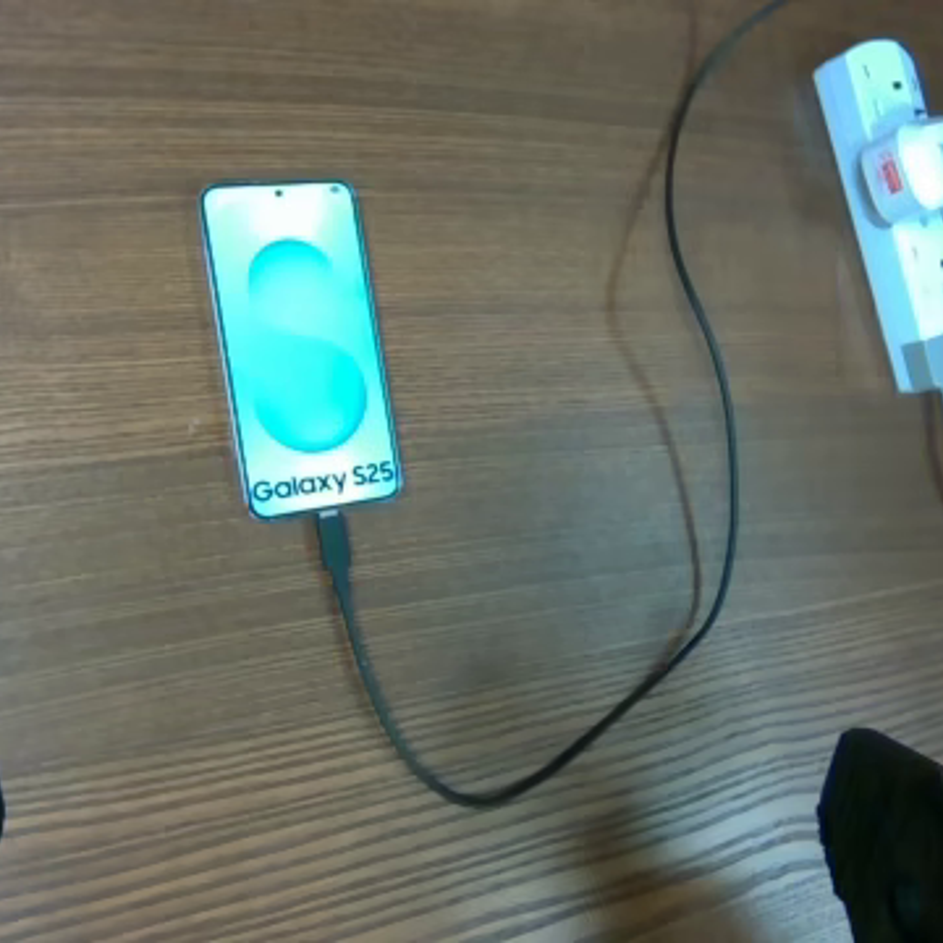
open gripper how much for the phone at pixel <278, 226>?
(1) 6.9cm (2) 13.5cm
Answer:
(1) 6.9cm
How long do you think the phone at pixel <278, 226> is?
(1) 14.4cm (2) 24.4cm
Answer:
(1) 14.4cm
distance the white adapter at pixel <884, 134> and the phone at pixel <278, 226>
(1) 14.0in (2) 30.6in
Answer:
(1) 14.0in
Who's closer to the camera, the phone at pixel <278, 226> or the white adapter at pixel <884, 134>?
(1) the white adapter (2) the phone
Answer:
(2) the phone
